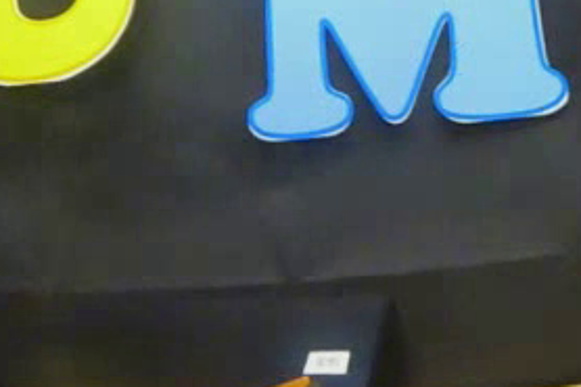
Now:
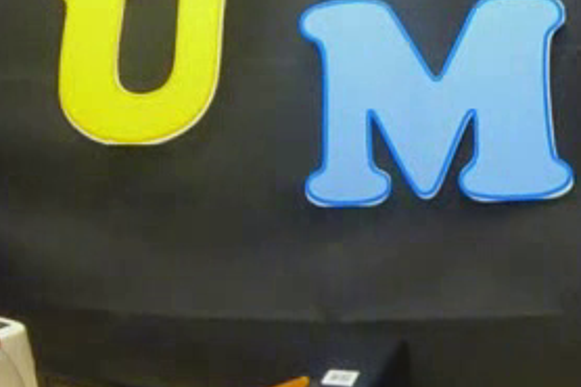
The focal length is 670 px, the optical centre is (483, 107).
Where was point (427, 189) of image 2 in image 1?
[396, 112]
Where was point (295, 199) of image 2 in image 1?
[238, 135]
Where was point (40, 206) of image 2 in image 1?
out of view
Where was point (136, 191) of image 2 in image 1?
[49, 140]
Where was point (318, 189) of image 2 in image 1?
[265, 120]
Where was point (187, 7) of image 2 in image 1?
out of view
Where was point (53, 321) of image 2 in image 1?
out of view
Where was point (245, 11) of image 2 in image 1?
out of view
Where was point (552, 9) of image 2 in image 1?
out of view
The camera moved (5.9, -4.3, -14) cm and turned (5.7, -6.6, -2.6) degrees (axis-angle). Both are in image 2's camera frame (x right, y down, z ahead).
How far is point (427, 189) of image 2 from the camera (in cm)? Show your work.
Match in image 1: (396, 112)
Lens distortion: too large to triangulate
Depth ~ 81.9 cm
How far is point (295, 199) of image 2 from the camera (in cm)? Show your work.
Match in image 1: (238, 135)
Lens distortion: too large to triangulate
Depth ~ 81.7 cm
